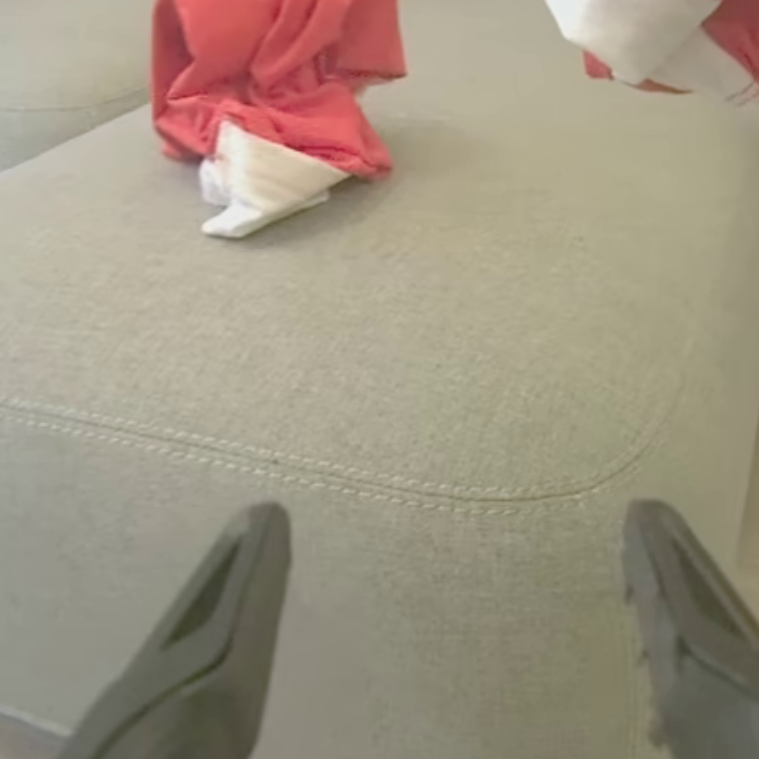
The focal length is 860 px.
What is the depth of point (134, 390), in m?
0.371
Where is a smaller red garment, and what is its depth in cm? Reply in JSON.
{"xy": [272, 9], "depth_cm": 43.9}
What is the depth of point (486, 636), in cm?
33.7
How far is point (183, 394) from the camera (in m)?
0.365
